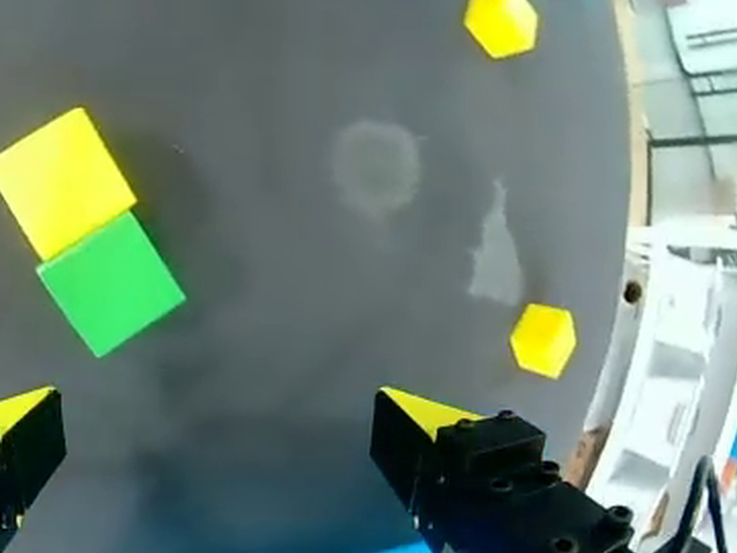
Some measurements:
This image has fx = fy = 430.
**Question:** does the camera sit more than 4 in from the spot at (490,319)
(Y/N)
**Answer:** Y.

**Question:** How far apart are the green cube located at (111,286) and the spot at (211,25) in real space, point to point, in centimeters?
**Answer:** ~10.0 cm.

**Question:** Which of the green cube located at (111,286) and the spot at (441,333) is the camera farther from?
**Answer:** The spot at (441,333).

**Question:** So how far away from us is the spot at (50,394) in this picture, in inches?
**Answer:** ~3.1 in.

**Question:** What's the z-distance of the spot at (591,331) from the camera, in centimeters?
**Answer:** ~31.6 cm.

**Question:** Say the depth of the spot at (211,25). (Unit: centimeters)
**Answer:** ~12.7 cm.

